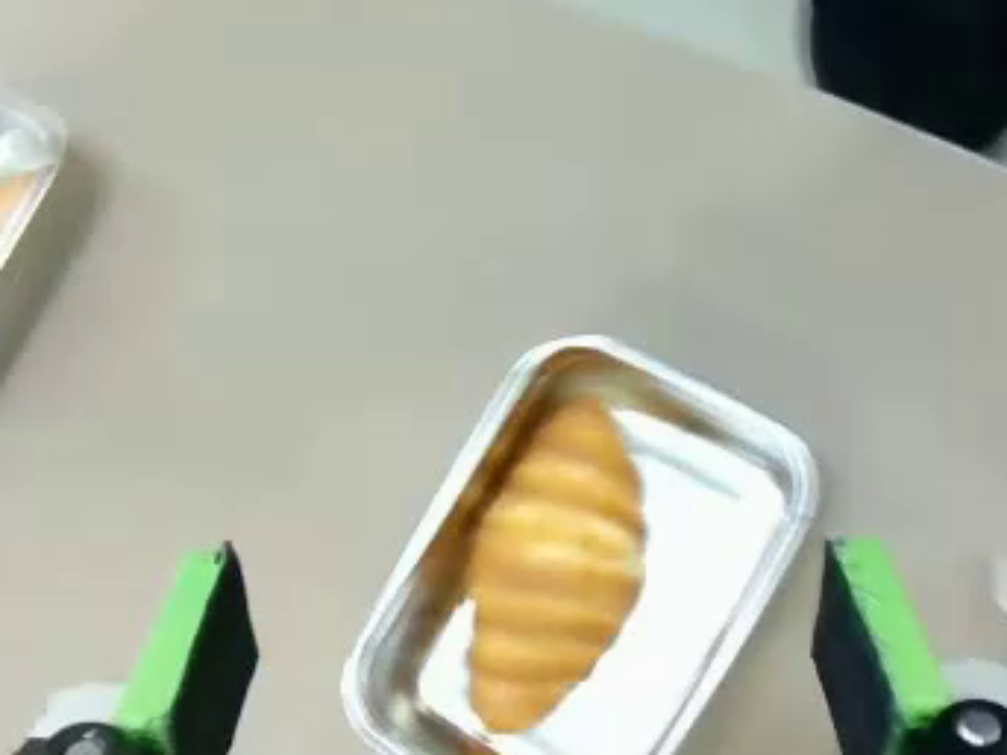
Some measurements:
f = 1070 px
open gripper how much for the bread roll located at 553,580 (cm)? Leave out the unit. 6.8
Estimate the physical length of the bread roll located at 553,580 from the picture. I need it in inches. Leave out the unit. 4.8
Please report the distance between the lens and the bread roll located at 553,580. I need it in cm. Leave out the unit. 39.7
